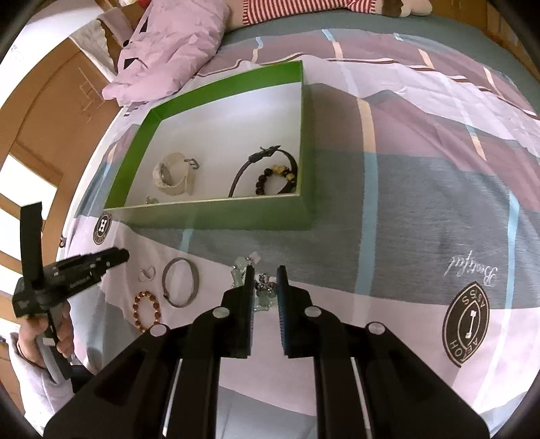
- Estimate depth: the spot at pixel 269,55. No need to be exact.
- The depth is 0.37 meters.
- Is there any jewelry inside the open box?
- Yes, there is.
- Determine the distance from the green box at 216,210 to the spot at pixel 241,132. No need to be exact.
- The distance is about 0.16 meters.
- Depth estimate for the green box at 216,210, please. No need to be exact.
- Maybe 0.18 meters.
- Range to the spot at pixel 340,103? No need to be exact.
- Estimated at 0.24 meters.
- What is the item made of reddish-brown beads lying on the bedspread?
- A beaded bracelet
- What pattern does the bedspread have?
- Wide stripes
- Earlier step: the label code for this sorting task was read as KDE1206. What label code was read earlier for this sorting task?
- KDE1206
